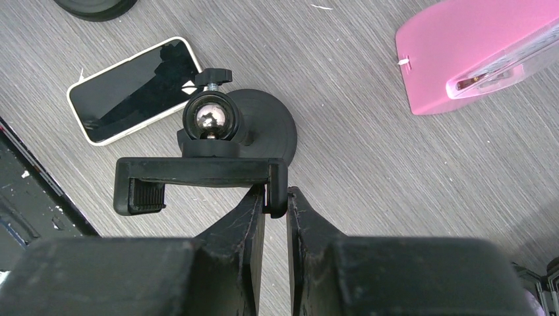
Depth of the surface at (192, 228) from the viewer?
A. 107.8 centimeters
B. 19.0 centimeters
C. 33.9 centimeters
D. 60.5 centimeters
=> C. 33.9 centimeters
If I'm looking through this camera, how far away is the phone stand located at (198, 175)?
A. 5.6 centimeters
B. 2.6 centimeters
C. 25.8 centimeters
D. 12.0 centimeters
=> D. 12.0 centimeters
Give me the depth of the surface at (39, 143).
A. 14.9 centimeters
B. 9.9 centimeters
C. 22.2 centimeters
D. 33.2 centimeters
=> D. 33.2 centimeters
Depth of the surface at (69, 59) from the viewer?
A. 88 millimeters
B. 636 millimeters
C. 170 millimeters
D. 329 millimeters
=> D. 329 millimeters
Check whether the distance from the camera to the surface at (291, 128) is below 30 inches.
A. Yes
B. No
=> A. Yes
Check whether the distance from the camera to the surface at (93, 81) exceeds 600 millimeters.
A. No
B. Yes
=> A. No
